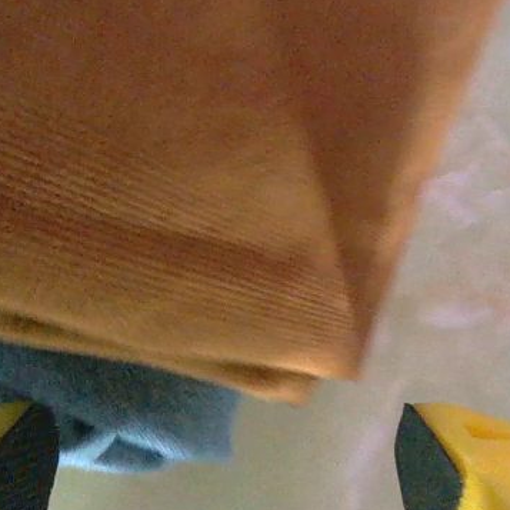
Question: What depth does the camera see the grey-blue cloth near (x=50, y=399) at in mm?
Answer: 88

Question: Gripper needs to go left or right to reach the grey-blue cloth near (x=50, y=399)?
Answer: left

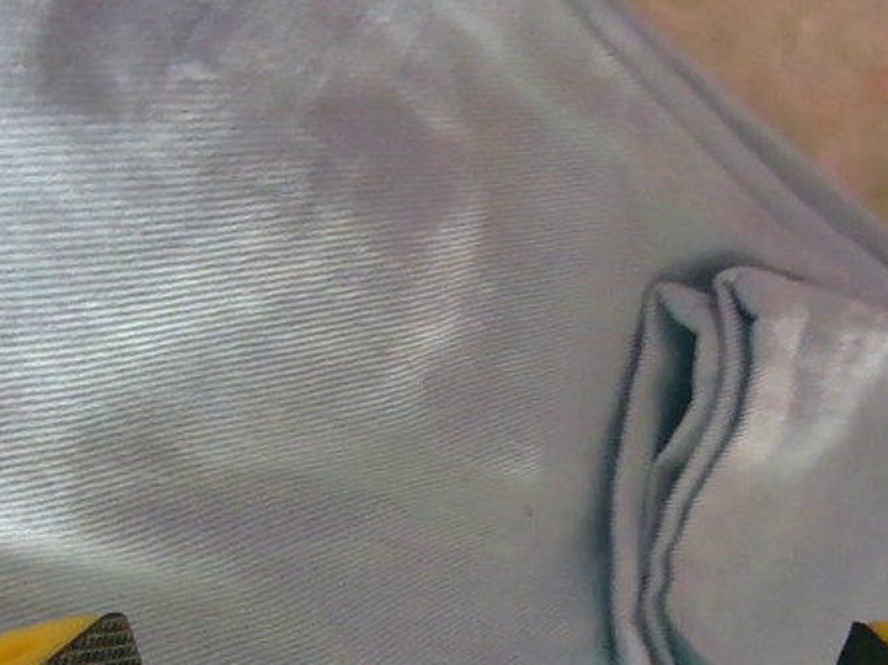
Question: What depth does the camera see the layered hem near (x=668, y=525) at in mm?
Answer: 214

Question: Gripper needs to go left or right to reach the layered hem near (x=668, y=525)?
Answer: right

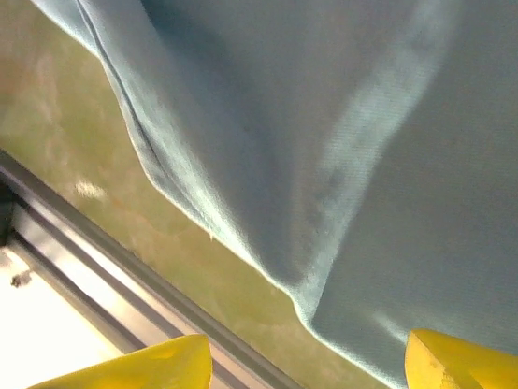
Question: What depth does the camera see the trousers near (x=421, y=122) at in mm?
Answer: 149

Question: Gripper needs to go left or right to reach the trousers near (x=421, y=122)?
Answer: right

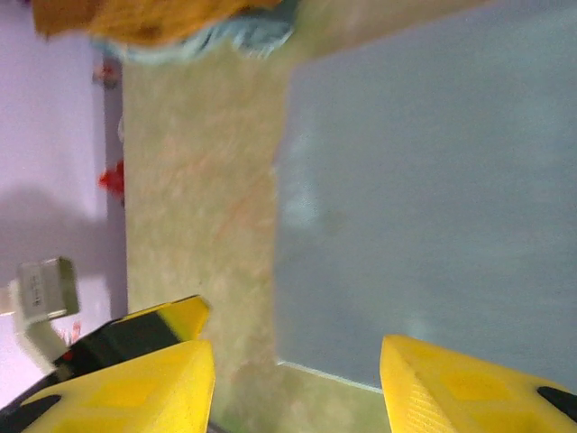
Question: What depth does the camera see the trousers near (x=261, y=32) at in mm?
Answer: 328

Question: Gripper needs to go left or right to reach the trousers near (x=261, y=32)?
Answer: left

